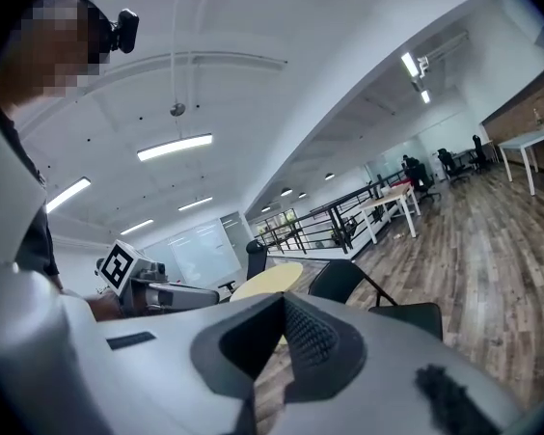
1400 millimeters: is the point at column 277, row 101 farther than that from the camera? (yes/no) yes
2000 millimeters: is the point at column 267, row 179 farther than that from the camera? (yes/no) yes
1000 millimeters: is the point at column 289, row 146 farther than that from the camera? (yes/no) yes
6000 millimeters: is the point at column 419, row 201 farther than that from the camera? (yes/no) no
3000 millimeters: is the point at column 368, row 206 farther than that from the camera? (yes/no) no
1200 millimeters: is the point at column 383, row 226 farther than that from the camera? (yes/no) yes
